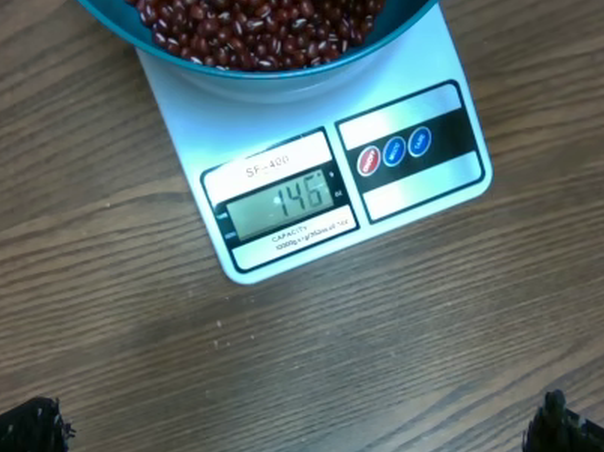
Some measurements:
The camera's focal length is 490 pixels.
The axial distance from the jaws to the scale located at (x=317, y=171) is 17 cm.
